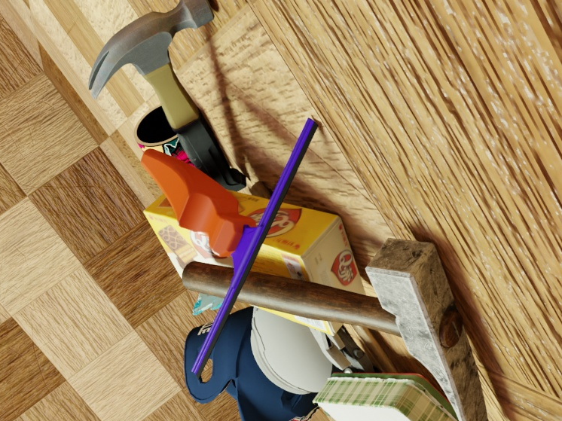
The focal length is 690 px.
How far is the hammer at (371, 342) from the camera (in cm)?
80.2
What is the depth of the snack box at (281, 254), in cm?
71.3
